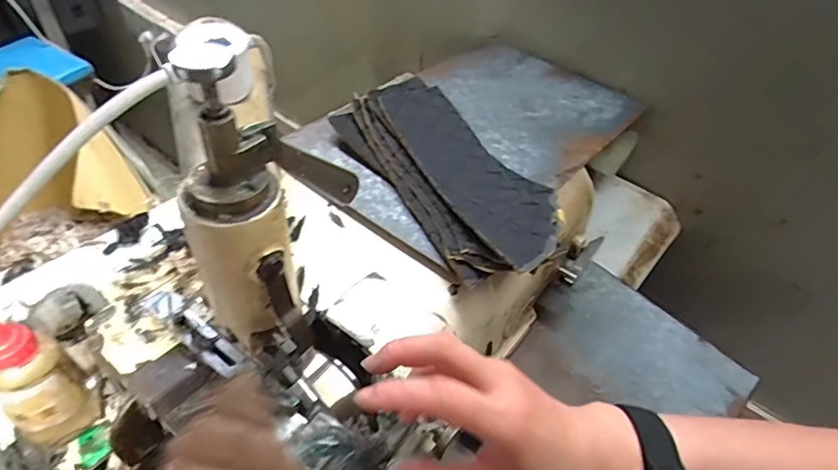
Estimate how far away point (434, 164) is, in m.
0.480
